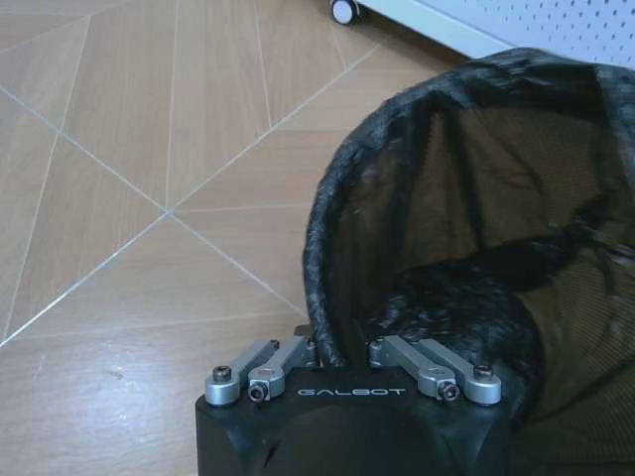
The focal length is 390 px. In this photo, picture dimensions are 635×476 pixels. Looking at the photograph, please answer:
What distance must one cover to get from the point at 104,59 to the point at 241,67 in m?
0.213

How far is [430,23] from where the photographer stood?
0.636 m

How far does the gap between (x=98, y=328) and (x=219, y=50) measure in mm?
496

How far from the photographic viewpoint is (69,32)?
0.638m

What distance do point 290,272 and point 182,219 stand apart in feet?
0.484

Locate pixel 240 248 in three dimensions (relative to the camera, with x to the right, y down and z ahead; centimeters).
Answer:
(-9.2, 0.6, 46.3)

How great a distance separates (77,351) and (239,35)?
0.577 metres

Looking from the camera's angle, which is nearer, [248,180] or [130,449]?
[130,449]

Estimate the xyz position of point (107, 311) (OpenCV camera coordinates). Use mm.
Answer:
(-218, 71, 403)

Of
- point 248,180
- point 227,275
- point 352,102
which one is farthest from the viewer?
point 352,102

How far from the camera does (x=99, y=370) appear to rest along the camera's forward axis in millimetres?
373

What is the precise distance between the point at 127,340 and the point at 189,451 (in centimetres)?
12.4

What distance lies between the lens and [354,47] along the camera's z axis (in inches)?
28.13

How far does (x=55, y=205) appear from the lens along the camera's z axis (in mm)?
461

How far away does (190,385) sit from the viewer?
0.376m

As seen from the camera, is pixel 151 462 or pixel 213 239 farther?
pixel 213 239

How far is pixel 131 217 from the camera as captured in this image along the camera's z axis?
0.466m

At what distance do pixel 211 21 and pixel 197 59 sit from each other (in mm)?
119

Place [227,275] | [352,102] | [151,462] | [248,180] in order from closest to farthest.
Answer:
[151,462] < [227,275] < [248,180] < [352,102]

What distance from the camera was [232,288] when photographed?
0.435m

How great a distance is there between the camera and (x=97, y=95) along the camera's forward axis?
1.863 feet

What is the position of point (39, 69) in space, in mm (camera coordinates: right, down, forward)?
(-418, -259, 581)

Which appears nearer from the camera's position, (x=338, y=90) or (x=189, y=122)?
(x=189, y=122)
